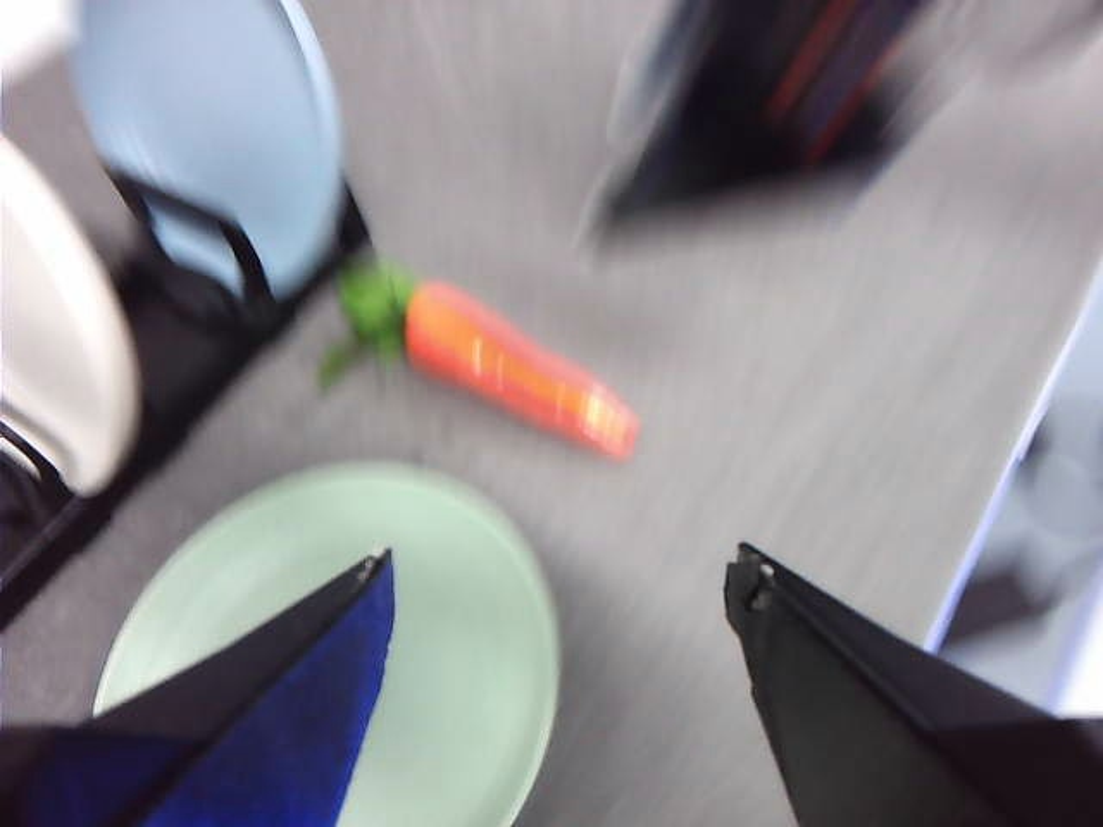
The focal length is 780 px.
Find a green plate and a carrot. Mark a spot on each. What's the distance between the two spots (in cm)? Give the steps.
Green plate: at (466, 710), depth ≈ 34.4 cm
Carrot: at (450, 336), depth ≈ 41.7 cm
Gap across the image ≈ 17.3 cm
Depth gap = 41.7 - 34.4 = 7.3 cm
Distance = √(gap across the image² + depth gap²) = √(17.3² + 7.3²) = 18.8 cm
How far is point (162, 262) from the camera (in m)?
0.475
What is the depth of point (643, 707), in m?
0.348
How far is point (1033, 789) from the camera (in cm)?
6.2
